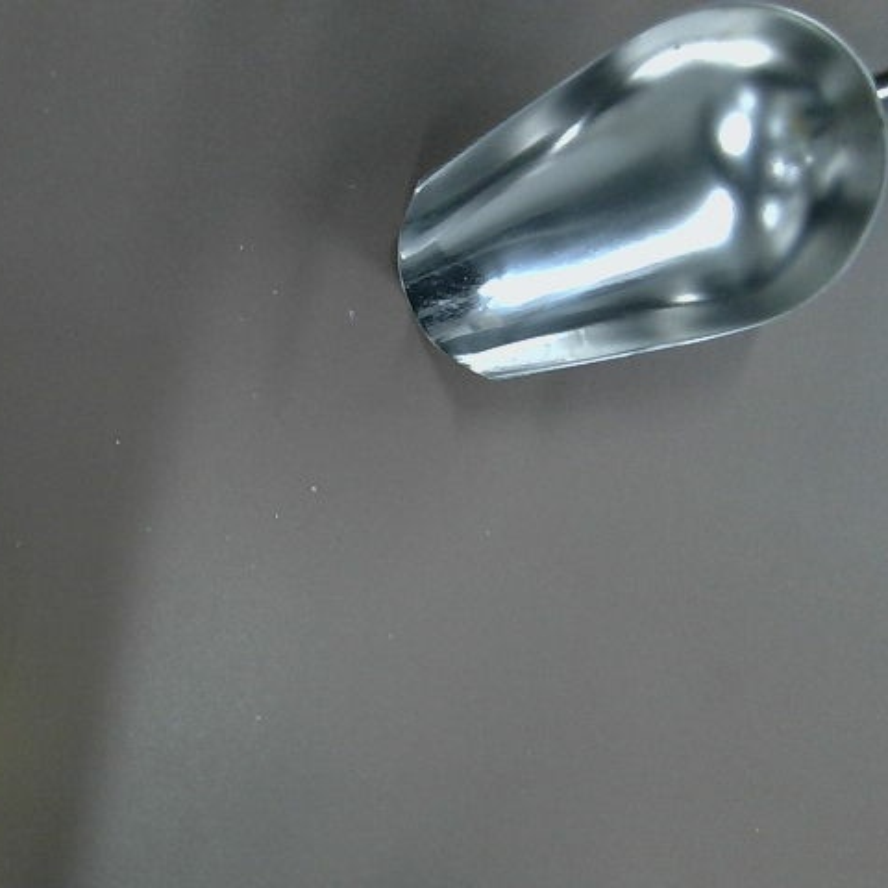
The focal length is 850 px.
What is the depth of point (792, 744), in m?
0.323
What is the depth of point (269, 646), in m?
0.308
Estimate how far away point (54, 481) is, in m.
0.298
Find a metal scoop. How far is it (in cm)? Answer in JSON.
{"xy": [692, 184], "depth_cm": 27.9}
